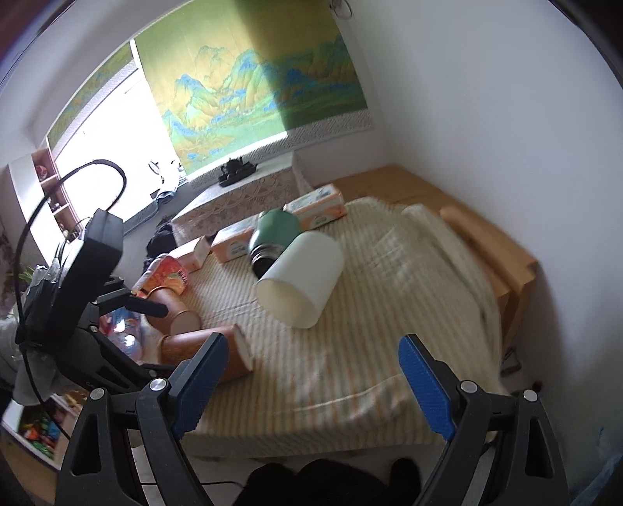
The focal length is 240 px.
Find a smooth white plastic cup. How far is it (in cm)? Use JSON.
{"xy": [295, 290], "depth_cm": 22.5}
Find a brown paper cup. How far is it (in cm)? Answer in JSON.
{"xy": [180, 320], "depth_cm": 27.8}
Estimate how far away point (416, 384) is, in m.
0.088
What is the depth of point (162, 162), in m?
2.107
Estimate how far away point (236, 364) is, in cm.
22.0
